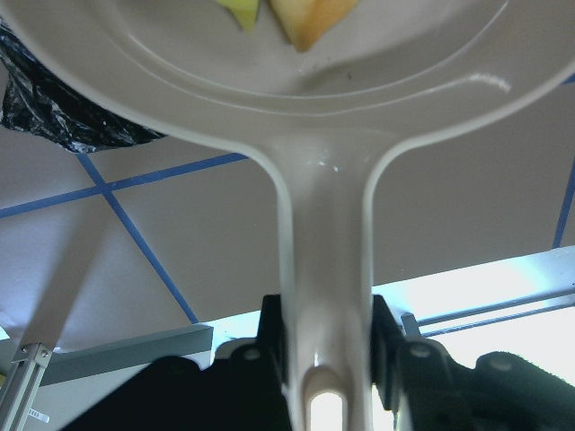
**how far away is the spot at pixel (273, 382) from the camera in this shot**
89 mm.

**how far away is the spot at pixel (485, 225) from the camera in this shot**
488 mm.

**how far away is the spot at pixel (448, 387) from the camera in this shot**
86 mm.

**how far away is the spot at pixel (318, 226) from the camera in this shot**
137 mm.

